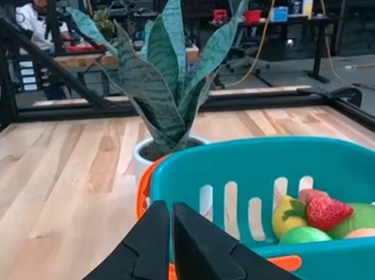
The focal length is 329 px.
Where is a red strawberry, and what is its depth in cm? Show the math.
Position in the image: (326, 209)
Endpoints: (321, 229), (333, 200)
Span in the image = √((333 − 321)² + (229 − 200)²) = 31 px
Real span ≈ 2.6 cm
Depth = focal length × real span / span in the image = 329 × 2.6 / 31 = 27.6 cm
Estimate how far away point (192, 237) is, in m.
0.078
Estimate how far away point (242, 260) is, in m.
0.066
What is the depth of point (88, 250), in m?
0.356
